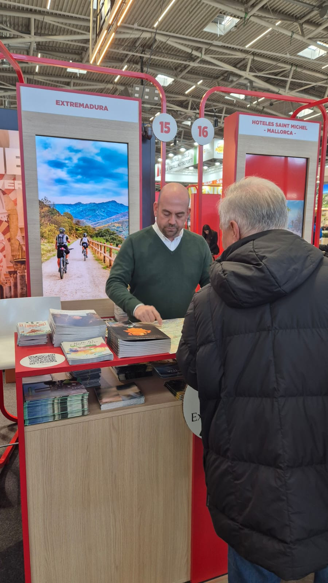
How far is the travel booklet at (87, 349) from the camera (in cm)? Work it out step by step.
Opposite edges: (64, 354), (109, 348)
True span ≈ 18.5 cm
Span in pixels = √((109 - 64)² + (354 - 348)²) = 45 px
Focal length ≈ 390 px
Distance = focal length × true span / span in pixels = 390 × 18.5 / 45 = 160.3 cm
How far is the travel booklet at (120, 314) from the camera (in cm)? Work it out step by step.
Opposite edges: (113, 306), (128, 320)
True span ≈ 17.6 cm
Span in pixels = √((128 - 113)² + (320 - 306)²) = 21 px
Distance = focal length × true span / span in pixels = 390 × 17.6 / 21 = 326.9 cm
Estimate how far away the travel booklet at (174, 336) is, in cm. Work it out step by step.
Opposite edges: (171, 319), (171, 354)
True span ≈ 17.9 cm
Span in pixels = 354 - 319 = 35 px
Distance = focal length × true span / span in pixels = 390 × 17.9 / 35 = 199.5 cm
